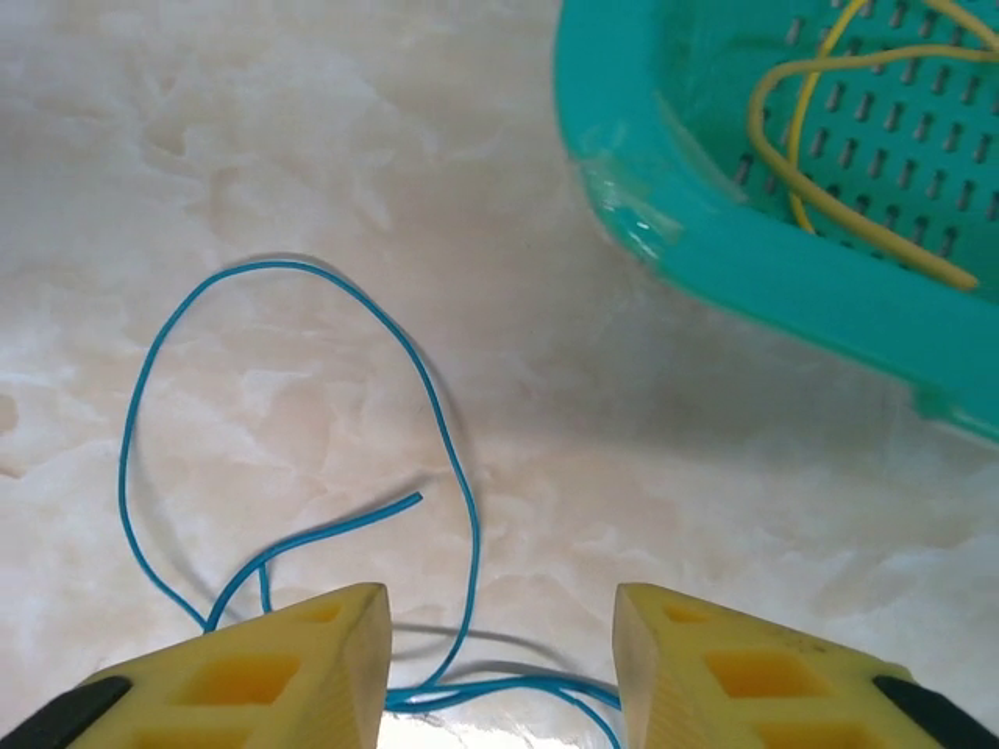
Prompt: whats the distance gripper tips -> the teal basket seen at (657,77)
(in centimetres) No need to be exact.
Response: 8 cm in a straight line.

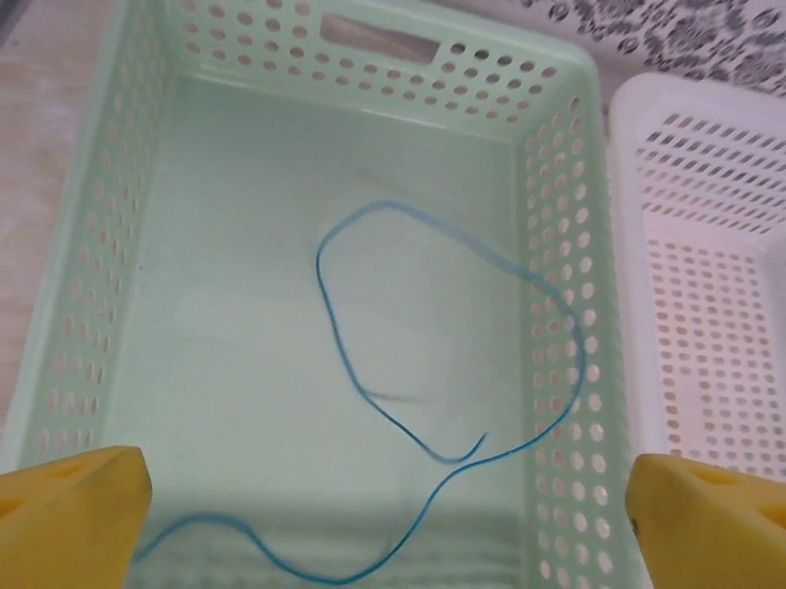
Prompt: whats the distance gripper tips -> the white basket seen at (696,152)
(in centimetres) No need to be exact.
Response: 31 cm in a straight line.

